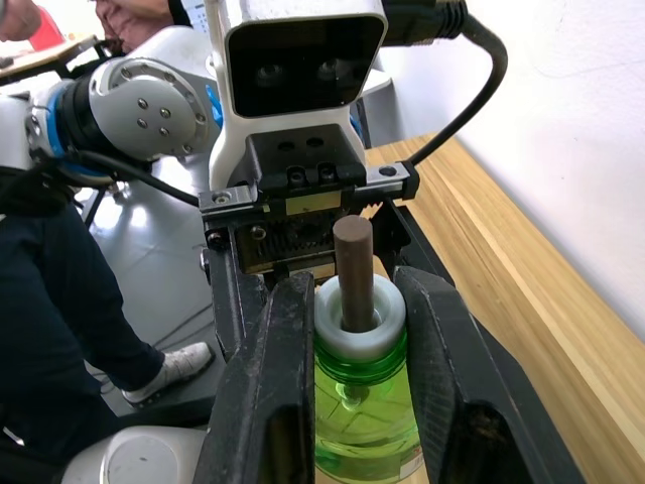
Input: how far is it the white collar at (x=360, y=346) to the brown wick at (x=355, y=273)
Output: 16 millimetres
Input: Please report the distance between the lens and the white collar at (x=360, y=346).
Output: 81 millimetres
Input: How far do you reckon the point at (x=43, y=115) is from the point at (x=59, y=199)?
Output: 74 millimetres
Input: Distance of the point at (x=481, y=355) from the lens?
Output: 66 millimetres
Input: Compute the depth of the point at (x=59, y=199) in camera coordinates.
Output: 282 millimetres
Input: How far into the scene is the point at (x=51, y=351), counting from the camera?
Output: 631 millimetres
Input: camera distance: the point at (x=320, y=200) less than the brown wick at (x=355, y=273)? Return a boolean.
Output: false
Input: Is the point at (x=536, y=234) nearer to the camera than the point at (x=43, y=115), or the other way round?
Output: the point at (x=43, y=115)
